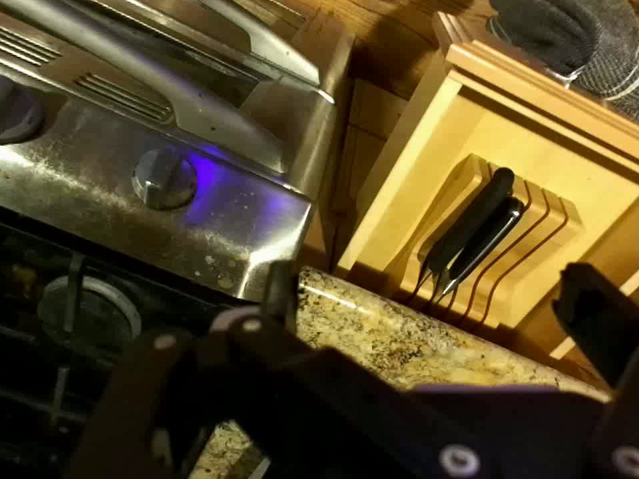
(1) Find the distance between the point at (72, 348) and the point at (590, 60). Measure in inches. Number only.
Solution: 21.3
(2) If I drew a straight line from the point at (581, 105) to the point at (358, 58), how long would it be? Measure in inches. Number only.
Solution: 35.4
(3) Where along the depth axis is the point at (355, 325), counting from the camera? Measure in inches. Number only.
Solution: 17.9
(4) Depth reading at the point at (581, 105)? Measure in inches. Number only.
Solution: 14.8
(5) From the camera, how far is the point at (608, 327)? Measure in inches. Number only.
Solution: 5.1
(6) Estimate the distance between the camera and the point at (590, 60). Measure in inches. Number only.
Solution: 16.0
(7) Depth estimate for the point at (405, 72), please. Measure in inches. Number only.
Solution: 47.4
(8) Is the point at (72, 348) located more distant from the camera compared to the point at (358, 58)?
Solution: no
